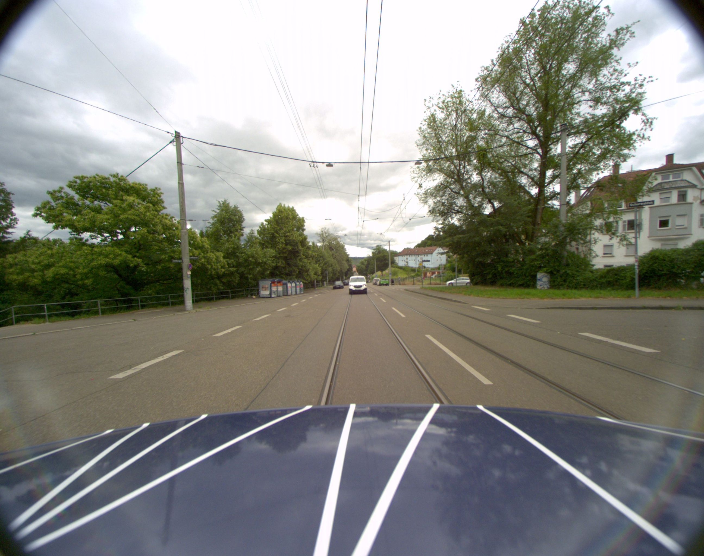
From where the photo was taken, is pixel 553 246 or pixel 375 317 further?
pixel 553 246

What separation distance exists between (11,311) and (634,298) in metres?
30.9

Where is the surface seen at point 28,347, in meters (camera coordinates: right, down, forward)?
(-10.50, 2.13, 7.97)

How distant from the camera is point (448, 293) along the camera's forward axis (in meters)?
20.1

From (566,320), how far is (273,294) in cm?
2254

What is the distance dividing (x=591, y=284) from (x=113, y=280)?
104 ft

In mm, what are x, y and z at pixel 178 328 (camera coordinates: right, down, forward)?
(-6951, 1901, 9839)

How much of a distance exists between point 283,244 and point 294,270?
13.7ft

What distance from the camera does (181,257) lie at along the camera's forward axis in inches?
654

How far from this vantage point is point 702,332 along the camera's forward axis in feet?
20.8

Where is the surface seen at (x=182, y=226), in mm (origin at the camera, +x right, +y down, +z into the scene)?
(-13562, -4303, 19672)

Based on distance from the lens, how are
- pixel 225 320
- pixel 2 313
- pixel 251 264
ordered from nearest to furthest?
pixel 225 320 < pixel 2 313 < pixel 251 264

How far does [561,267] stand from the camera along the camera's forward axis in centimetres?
1596

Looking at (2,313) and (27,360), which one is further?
(2,313)

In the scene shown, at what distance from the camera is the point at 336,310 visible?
13.0 meters

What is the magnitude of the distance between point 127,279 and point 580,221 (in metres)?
30.4

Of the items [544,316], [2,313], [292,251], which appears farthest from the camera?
[292,251]

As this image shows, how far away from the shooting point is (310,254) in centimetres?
4020

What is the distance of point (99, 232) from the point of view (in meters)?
14.6

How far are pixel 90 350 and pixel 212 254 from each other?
15.3m

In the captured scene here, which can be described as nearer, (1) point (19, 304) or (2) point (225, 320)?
(2) point (225, 320)

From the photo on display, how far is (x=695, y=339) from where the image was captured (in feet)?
18.5

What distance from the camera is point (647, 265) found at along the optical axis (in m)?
12.4
